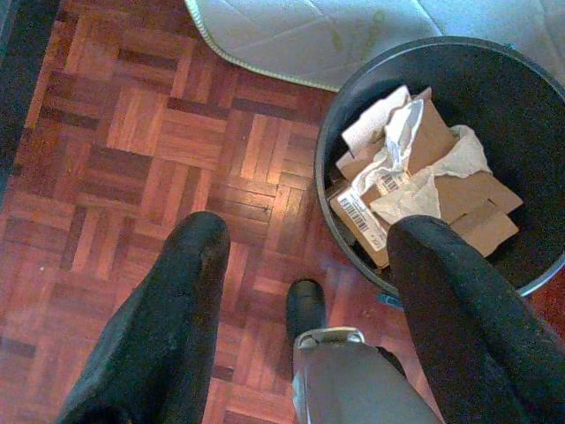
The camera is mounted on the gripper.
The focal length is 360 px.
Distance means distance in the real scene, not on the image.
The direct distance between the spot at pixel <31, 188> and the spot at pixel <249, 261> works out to 44 centimetres.
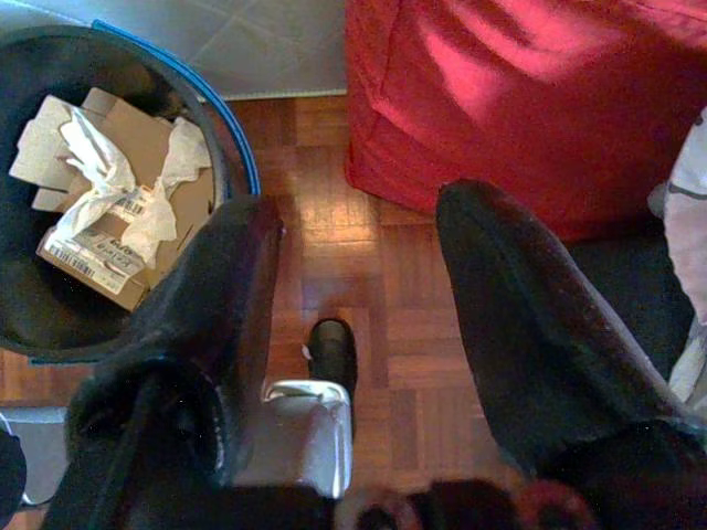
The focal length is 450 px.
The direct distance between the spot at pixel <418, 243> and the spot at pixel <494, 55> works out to 40 centimetres.
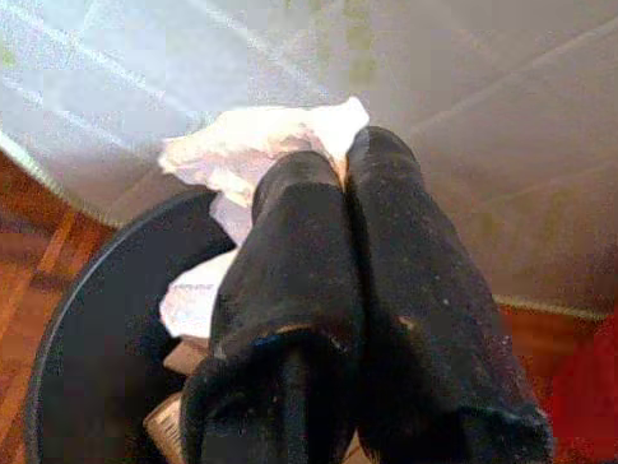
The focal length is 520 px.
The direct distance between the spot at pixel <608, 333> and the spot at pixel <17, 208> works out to 82 centimetres.
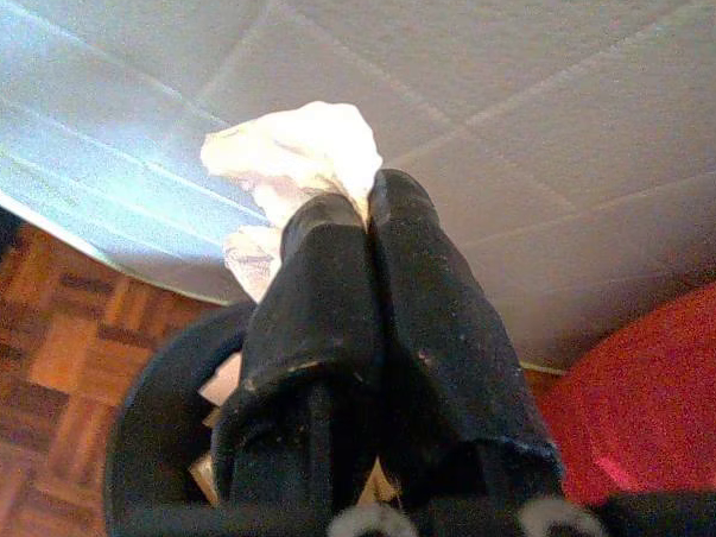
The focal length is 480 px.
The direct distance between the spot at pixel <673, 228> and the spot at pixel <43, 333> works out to 94 centimetres.
